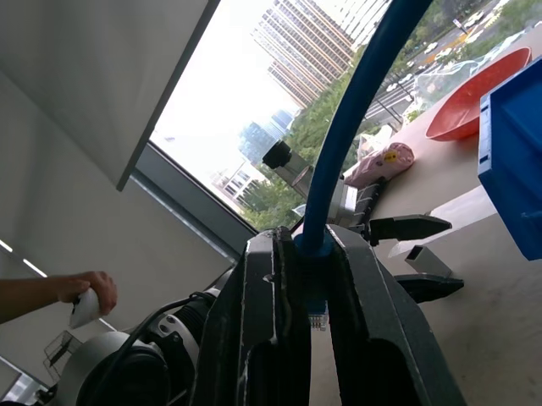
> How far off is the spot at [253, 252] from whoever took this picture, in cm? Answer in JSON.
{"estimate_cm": 7.9}
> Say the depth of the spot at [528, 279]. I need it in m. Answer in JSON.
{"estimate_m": 0.233}
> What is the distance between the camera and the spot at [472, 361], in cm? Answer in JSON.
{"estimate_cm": 23.2}
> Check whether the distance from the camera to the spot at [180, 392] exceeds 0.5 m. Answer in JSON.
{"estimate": false}
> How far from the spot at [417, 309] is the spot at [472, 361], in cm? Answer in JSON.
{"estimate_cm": 22.3}
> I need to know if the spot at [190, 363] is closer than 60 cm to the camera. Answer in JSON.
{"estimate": true}
